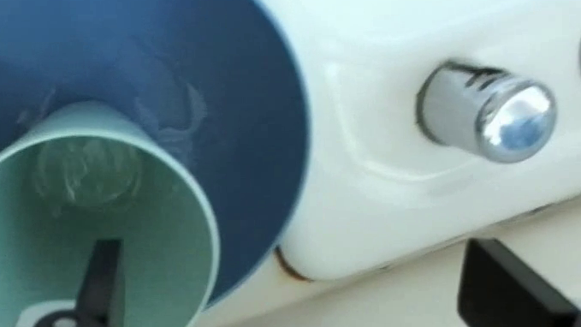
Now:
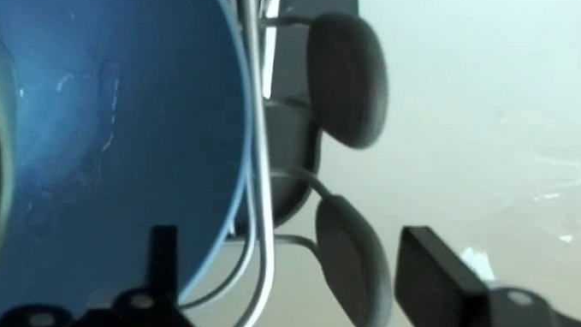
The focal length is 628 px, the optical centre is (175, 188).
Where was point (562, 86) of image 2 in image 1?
out of view
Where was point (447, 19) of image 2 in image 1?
out of view
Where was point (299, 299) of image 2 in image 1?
out of view
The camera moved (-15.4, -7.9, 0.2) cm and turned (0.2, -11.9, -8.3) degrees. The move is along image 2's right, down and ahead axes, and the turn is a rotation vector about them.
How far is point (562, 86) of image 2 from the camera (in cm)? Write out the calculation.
In image 1: out of view, so can't triangulate
Depth by eye ≈ 29.4 cm
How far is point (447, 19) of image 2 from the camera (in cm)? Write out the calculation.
In image 1: out of view, so can't triangulate
Depth by eye ≈ 28.8 cm
